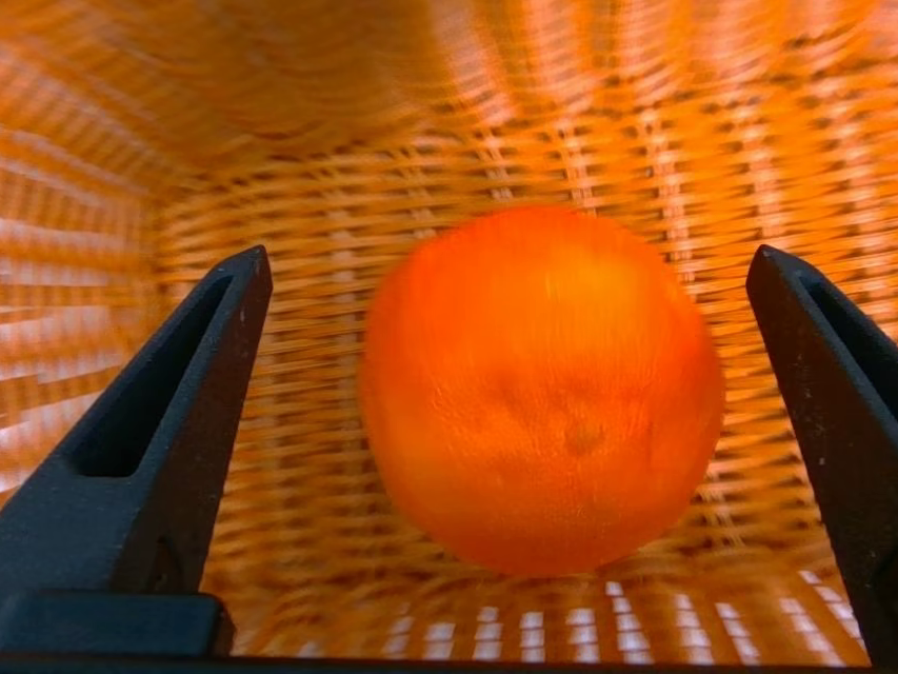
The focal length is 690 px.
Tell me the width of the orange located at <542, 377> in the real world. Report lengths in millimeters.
70 mm
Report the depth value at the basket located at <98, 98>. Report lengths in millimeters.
172 mm
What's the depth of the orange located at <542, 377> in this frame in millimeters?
125 mm
